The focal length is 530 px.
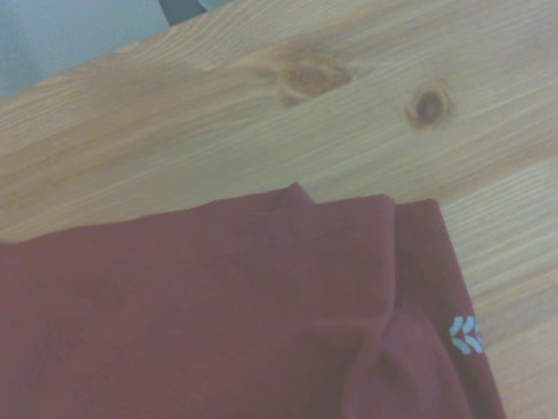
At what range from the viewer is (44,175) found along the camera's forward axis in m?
0.28

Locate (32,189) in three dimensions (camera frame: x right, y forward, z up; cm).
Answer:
(-12.5, 27.7, 1.1)

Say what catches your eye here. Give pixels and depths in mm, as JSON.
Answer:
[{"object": "small pale logo", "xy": [466, 334], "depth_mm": 209}]

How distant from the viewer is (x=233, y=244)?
0.790 feet

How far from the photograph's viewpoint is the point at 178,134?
27.6 centimetres

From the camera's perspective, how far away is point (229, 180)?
0.26m

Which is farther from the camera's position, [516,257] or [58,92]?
[58,92]

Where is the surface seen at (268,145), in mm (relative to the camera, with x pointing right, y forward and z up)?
(-4, 265, 33)

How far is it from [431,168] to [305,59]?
0.09 metres

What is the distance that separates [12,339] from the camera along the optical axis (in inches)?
9.49

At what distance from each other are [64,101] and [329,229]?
0.557ft

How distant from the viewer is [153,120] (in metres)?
0.28

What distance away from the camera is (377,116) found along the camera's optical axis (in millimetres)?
262

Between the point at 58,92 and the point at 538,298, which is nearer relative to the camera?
the point at 538,298

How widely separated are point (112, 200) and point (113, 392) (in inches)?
3.62

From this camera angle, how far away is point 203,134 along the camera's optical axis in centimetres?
27.4

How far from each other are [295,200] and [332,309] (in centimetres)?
5.5
